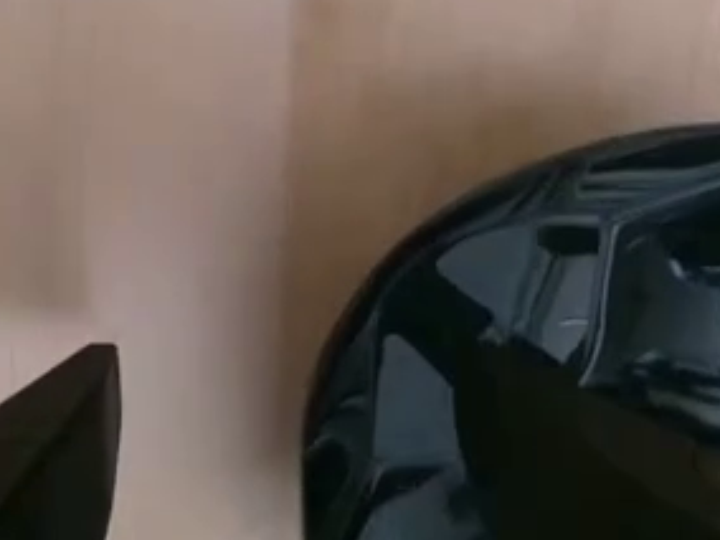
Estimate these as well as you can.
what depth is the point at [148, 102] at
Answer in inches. approx. 4.1 in
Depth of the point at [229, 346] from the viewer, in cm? approx. 12.5 cm
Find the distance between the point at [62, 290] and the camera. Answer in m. approx. 0.109 m
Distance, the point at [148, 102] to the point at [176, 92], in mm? approx. 4 mm
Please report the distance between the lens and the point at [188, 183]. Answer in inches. approx. 4.4 in
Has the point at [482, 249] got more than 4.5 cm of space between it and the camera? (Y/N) Y
